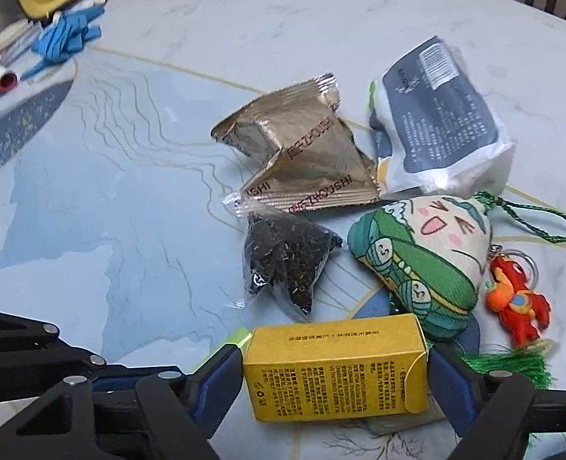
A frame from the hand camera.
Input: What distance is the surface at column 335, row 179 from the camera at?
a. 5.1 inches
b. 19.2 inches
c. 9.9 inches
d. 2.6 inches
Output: c.
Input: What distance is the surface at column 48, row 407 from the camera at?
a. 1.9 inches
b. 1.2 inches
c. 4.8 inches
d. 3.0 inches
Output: d.
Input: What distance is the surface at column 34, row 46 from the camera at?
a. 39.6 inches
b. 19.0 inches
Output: b.
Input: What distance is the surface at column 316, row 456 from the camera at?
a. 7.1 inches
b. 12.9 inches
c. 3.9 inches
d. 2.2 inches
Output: a.
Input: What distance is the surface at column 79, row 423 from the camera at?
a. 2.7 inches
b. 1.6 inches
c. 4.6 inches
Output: a.
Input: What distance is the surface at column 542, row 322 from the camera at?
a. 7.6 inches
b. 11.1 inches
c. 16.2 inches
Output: a.
